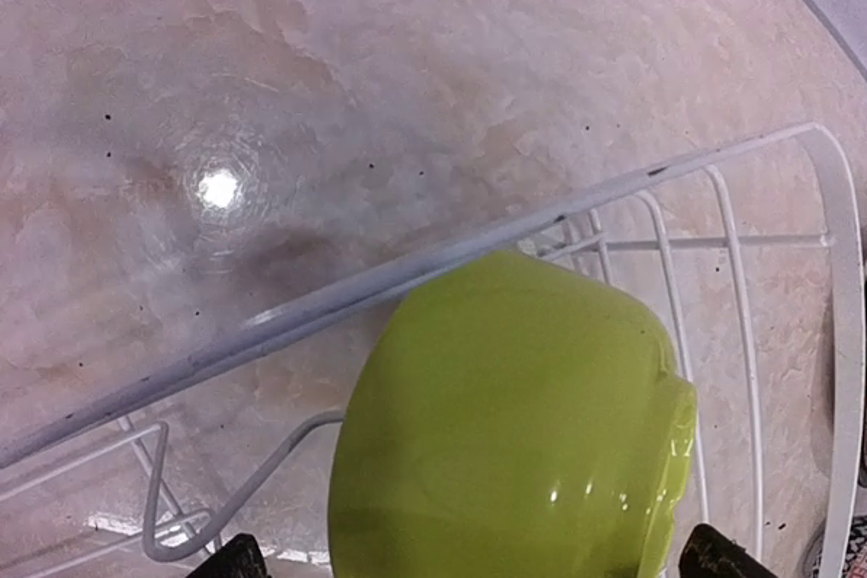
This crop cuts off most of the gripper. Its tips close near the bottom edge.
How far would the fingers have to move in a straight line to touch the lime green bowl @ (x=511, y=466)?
1.1 in
